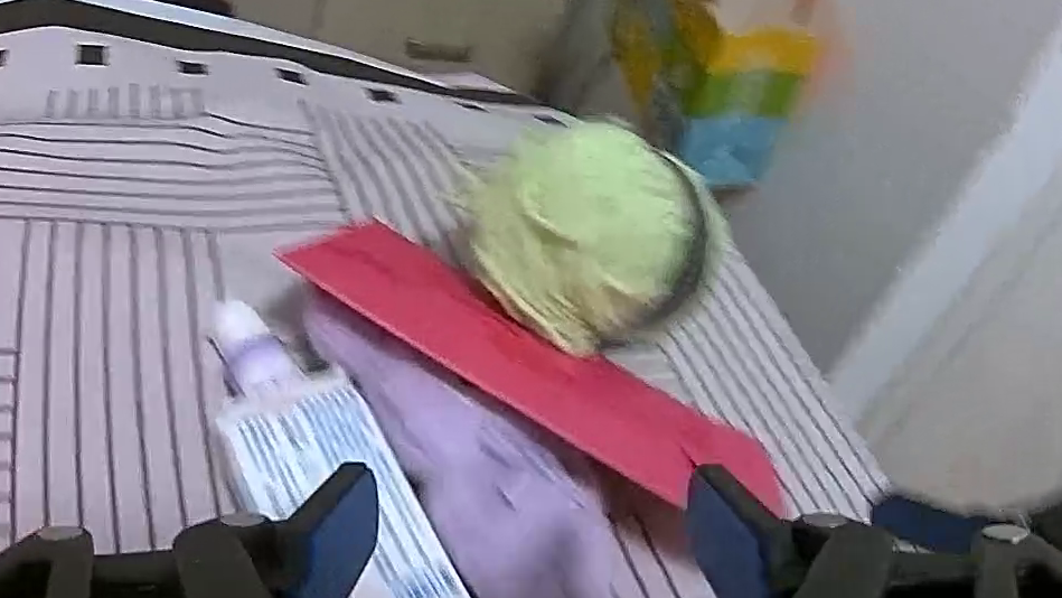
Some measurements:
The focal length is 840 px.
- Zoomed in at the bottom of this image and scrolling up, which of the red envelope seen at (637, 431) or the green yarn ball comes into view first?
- the red envelope
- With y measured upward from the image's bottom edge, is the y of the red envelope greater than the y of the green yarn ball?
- no
